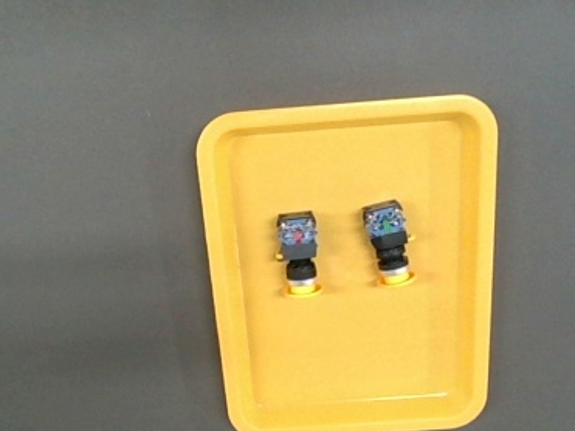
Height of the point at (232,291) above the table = 0.8in
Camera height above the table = 22.5in
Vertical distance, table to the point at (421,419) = 0.8in
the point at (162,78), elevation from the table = 0.0in
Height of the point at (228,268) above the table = 0.9in
